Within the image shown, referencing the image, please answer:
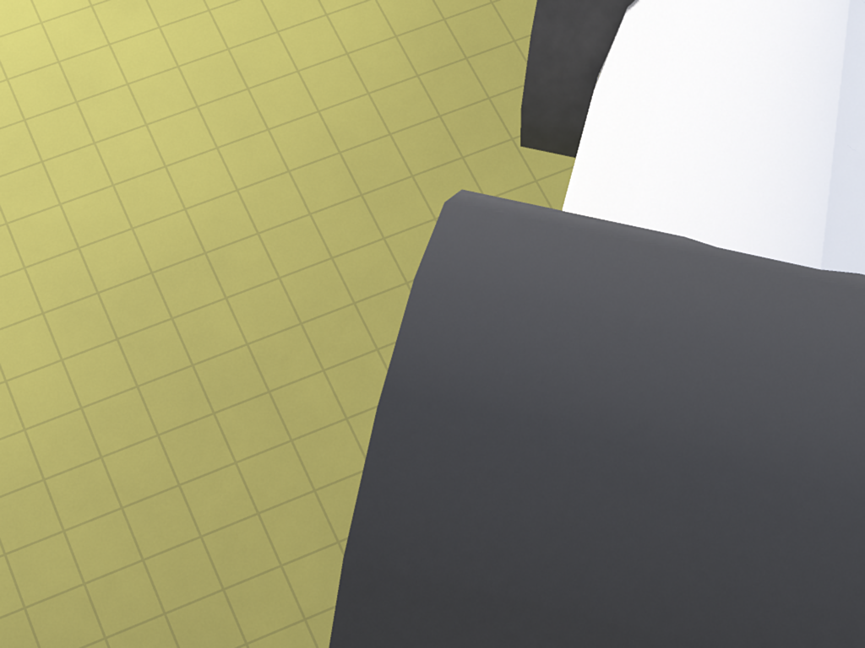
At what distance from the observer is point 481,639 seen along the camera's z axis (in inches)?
11.86

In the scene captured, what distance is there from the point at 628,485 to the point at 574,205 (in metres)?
0.106

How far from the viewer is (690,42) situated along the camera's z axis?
0.401 m

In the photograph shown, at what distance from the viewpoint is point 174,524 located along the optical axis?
60.7 centimetres

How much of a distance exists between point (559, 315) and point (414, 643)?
5.8cm

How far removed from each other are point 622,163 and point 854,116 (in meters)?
0.047

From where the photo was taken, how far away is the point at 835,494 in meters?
0.295

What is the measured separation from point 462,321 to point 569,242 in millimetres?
29

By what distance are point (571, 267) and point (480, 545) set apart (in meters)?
0.052

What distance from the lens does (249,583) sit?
0.597 meters

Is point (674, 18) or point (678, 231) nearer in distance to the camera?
point (678, 231)

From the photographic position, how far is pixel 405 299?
0.648 m

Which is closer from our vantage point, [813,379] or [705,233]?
[813,379]

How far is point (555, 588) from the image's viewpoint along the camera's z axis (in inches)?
11.68

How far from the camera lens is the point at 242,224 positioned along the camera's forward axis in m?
0.661

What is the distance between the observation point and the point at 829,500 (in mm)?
294

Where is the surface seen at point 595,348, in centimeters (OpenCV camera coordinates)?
(2.6, 0.4, 30.6)

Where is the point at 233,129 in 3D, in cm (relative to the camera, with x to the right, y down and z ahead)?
(-7.1, -7.0, 68.1)

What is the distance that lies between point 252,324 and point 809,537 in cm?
37.0

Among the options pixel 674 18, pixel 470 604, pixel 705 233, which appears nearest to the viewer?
pixel 470 604

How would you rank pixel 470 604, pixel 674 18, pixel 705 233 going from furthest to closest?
pixel 674 18 → pixel 705 233 → pixel 470 604

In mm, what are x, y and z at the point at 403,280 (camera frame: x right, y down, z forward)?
(-10, -15, 651)
